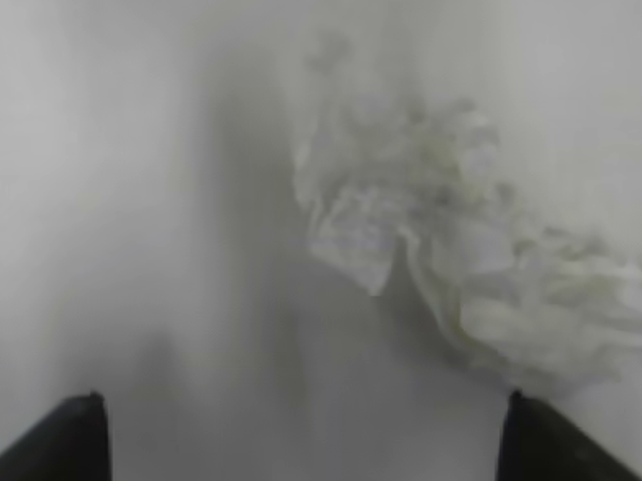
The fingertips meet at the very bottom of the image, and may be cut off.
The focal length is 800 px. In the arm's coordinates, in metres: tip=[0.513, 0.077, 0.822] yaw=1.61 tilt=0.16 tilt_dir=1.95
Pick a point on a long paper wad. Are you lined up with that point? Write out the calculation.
Long paper wad: at (482, 270)
Spot straight below the gripper: (266, 329)
Gap right in the picture ≈ 0.045 m
Gap up in the picture ≈ 0.013 m
Picture right, in the arm's axes = (cos(yaw), sin(yaw)) = (cos(1.61), sin(1.61)) = (-0.039, 0.999)
Picture up, in the arm's axes = (-sin(yaw), cos(yaw)) = (-0.999, -0.039)
Move = gap right × picture right + gap up × picture up = 0.045 × (-0.039, 0.999) + 0.013 × (-0.999, -0.039) = (-0.015, 0.044) m
Goal = tip + move = (0.513, 0.077) + (-0.015, 0.044) = (0.498, 0.121) m
Length of the move = √((-0.015)² + 0.044²) = 0.046 m
Lined up (within 0.02 m)? 0.046 ≥ 0.02, so no
